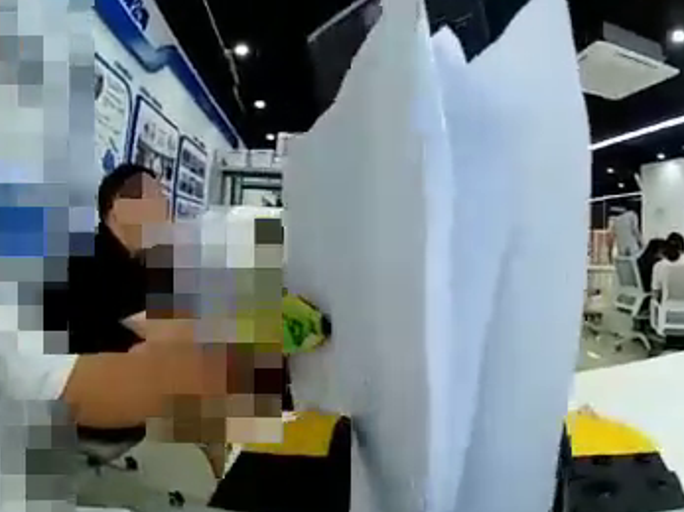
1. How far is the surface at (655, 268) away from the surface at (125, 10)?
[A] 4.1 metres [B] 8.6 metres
A
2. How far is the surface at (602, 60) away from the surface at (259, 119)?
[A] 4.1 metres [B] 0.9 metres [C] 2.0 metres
A
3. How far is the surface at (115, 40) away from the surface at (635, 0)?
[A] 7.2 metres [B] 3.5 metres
B
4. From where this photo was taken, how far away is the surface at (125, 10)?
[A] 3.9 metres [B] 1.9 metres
B
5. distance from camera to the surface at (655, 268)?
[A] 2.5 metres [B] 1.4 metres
A
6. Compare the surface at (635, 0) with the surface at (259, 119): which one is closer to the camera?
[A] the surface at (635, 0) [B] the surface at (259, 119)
A
